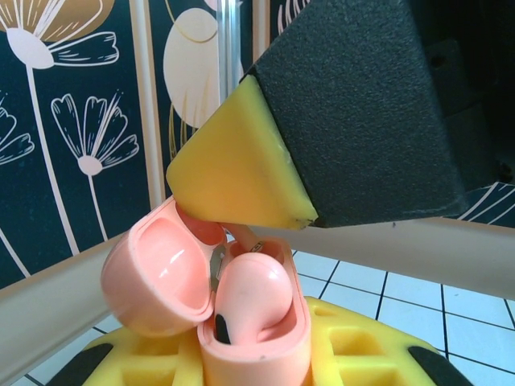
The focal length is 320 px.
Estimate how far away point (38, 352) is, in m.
0.459
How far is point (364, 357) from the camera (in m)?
0.060
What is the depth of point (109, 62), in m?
0.505
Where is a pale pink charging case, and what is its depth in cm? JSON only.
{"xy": [154, 281], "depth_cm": 5.6}
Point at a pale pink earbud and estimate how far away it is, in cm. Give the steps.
Pixel: (254, 293)
Endpoints: (216, 298), (291, 298)
Size in the image = 291 - 216 = 75 px
True size: about 1.5 cm
Distance from the camera = focal length * true size / size in the image = 320 * 1.5 / 75 = 6.4 cm
